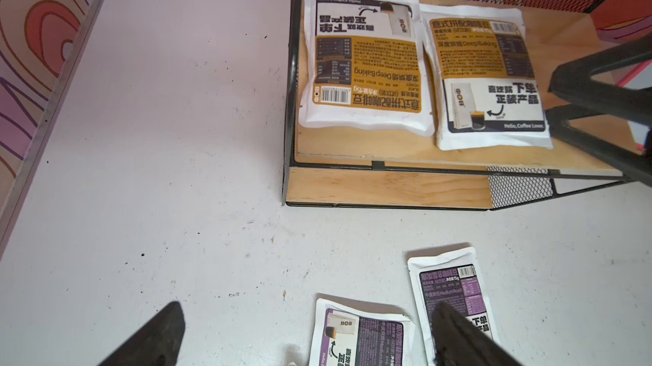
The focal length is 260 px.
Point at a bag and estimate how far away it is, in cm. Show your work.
Position in the image: (366, 90)
Endpoints: (308, 57), (424, 62)
Size in the image = √((424 - 308)² + (62 - 57)²) = 116 px
Physical size ≈ 8.8 cm
Distance = focal length · physical size / size in the image = 260 · 8.8 / 116 = 19.7 cm
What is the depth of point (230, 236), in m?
0.322
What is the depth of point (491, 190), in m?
0.353
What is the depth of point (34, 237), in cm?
30.1
